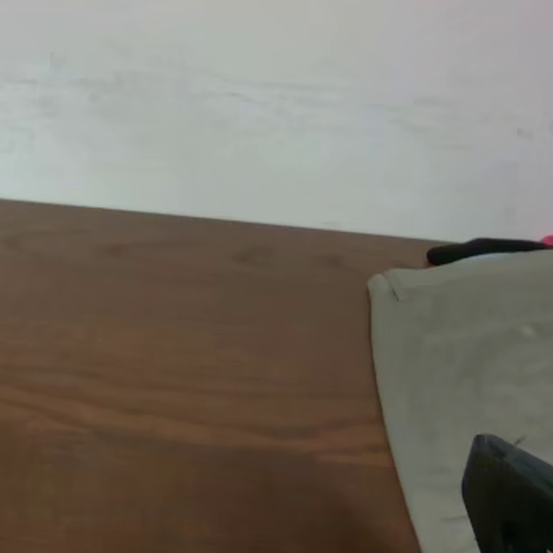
I'm aiming for the grey garment at pixel (550, 349): left or right from here? It's right for the grey garment at pixel (550, 349).
Would a 70 cm advance of the TCP along its approach vector fall short of the grey garment at pixel (550, 349)? (Y/N) N
